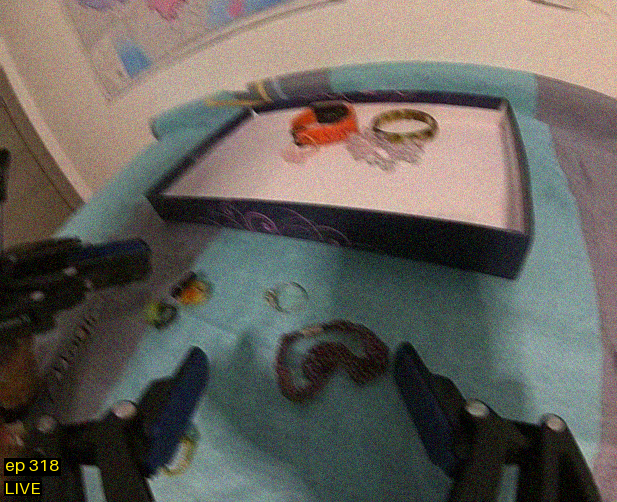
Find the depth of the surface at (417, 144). Roughly 8.8 inches.
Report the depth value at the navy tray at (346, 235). Roughly 6.4 inches.
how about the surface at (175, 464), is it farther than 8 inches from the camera Nope.
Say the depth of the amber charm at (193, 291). Roughly 7.1 inches.
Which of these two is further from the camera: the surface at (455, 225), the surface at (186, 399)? The surface at (455, 225).
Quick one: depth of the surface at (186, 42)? Roughly 15.5 inches.
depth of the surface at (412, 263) Roughly 6.0 inches.
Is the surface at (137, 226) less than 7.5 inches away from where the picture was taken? Nope.
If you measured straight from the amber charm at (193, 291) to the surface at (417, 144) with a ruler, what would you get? Roughly 8.0 inches.
